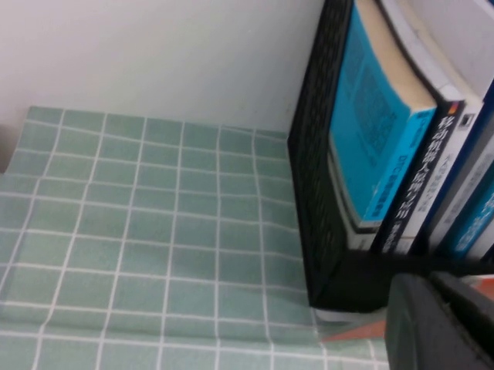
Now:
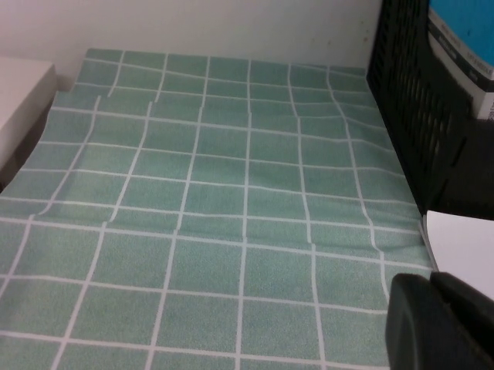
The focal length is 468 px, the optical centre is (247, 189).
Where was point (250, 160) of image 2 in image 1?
[174, 246]
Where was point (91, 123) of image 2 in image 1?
[30, 206]
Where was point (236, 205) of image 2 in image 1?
[158, 299]
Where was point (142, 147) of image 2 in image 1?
[76, 233]
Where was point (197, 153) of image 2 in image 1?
[127, 239]
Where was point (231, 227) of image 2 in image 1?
[151, 323]
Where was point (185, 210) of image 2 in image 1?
[113, 307]
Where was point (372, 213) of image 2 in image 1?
[271, 301]
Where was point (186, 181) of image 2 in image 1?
[115, 273]
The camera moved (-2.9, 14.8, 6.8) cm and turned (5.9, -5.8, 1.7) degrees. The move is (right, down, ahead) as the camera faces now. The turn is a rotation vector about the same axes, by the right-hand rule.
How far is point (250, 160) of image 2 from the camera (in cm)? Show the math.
Match in image 1: (174, 246)
Lens distortion: small
With the camera's turn undone = (174, 246) rotated by (-5.9, 5.8, -1.7) degrees = (224, 296)
Disparity in y = 296 - 160 = 136 px
Pixels from centre = 296 - 189 = 107 px
Depth = (focal length × move down - pixels from centre × move ahead) / disparity = (468 × 14.8 - 107 × 6.8) / 136 = (6926.4 - 727.6) / 136 = 6198.8 / 136 = 45.6 cm
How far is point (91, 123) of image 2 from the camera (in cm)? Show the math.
Match in image 1: (30, 206)
Lens distortion: small
With the camera's turn undone = (30, 206) rotated by (-5.9, 5.8, -1.7) degrees = (85, 259)
Disparity in y = 259 - 123 = 136 px
Pixels from centre = 259 - 189 = 70 px
Depth = (focal length × move down - pixels from centre × move ahead) / disparity = (468 × 14.8 - 70 × 6.8) / 136 = (6926.4 - 476) / 136 = 6450.4 / 136 = 47.4 cm
